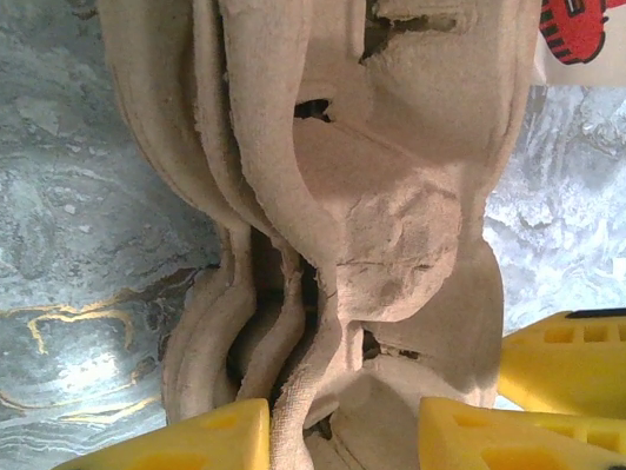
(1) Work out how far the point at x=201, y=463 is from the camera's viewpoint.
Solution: 0.068 m.
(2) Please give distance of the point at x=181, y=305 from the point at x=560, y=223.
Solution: 0.250 m.
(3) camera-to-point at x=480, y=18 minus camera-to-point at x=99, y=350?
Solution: -0.035 m.
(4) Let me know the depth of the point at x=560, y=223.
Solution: 0.296 m.
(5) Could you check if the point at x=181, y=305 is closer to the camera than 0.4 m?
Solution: Yes.
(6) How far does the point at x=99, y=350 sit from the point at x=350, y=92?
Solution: 0.112 m.
